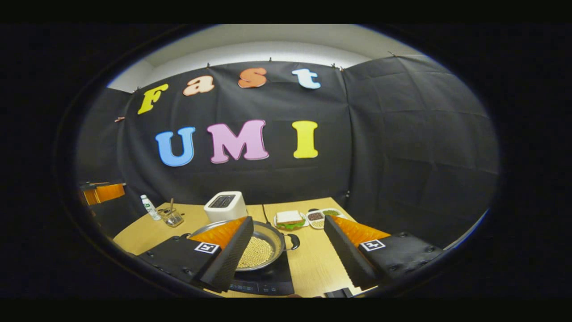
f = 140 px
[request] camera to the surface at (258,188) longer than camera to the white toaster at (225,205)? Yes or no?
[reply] Yes.
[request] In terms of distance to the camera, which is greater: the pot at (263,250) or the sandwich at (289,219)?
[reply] The sandwich, by depth.
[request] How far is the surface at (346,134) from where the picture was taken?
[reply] Depth: 83.3 centimetres.
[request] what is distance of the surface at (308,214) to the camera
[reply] Looks like 57.0 centimetres.
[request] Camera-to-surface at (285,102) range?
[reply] Around 72.0 centimetres.
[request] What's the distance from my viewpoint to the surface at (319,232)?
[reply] I'd say 44.5 centimetres.
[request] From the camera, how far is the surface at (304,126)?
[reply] Maybe 77.7 centimetres.
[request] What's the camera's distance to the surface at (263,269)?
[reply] I'd say 24.3 centimetres.
